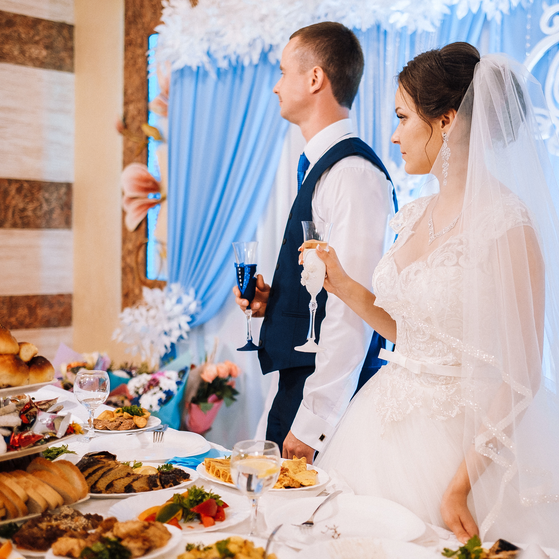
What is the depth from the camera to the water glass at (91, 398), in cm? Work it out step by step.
Opposite edges: (88, 370), (88, 442)
Physical size across the view ≈ 17.8 cm
Size in the image = 442 - 370 = 72 px
Focal length ≈ 810 px
Distance = focal length * physical size / size in the image = 810 * 17.8 / 72 = 200.2 cm
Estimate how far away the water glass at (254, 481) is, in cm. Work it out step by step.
Opposite edges: (254, 439), (254, 536)
Physical size across the view ≈ 16.9 cm
Size in the image = 536 - 439 = 97 px
Distance = focal length * physical size / size in the image = 810 * 16.9 / 97 = 141.1 cm
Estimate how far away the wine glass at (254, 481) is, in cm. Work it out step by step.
Opposite edges: (253, 439), (253, 536)
Physical size across the view ≈ 17.0 cm
Size in the image = 536 - 439 = 97 px
Distance = focal length * physical size / size in the image = 810 * 17.0 / 97 = 142.0 cm
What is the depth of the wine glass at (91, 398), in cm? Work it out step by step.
Opposite edges: (88, 370), (88, 442)
Physical size across the view ≈ 17.8 cm
Size in the image = 442 - 370 = 72 px
Distance = focal length * physical size / size in the image = 810 * 17.8 / 72 = 200.2 cm
